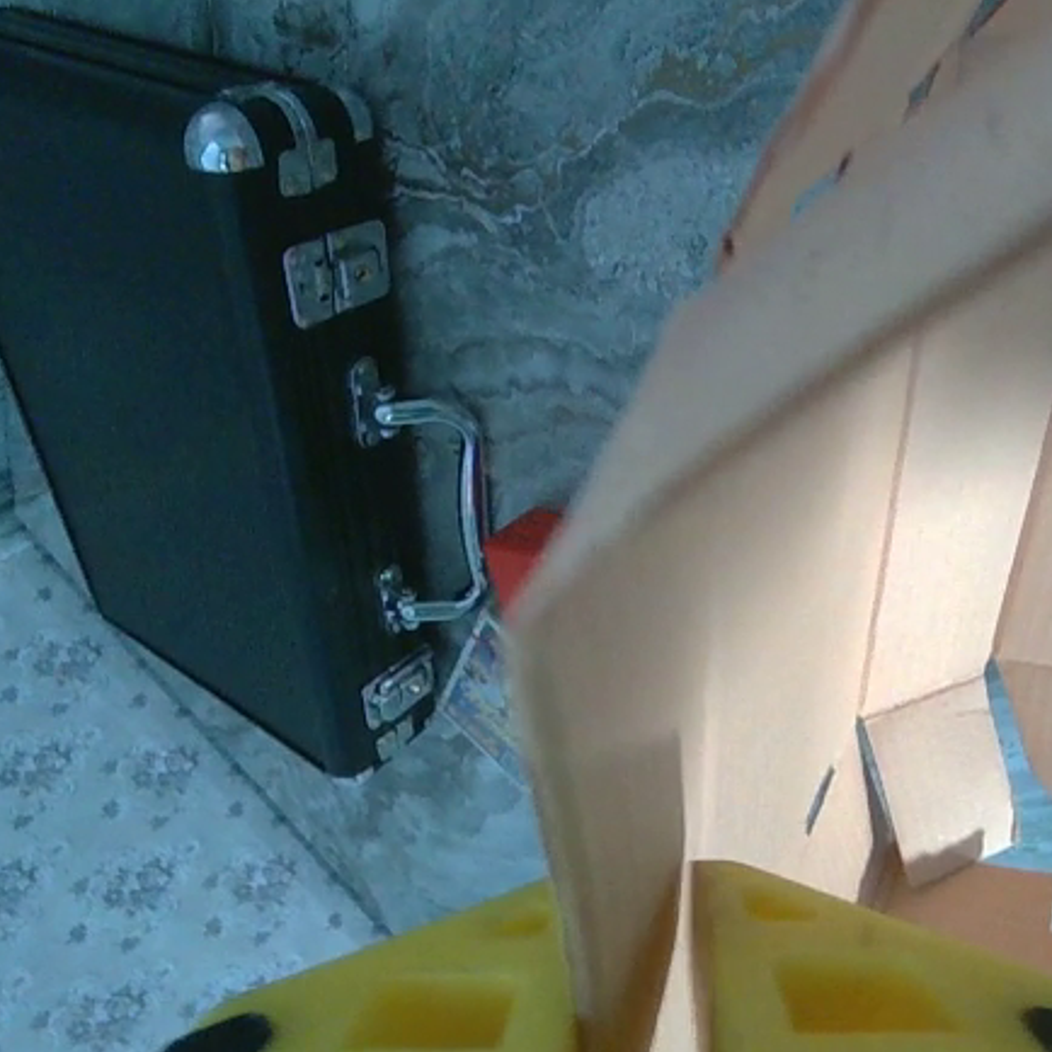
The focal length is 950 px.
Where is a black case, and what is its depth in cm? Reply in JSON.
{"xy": [127, 335], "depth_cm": 34.1}
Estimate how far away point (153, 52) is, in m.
0.320
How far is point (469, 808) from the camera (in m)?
0.524
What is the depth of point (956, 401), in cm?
18.7
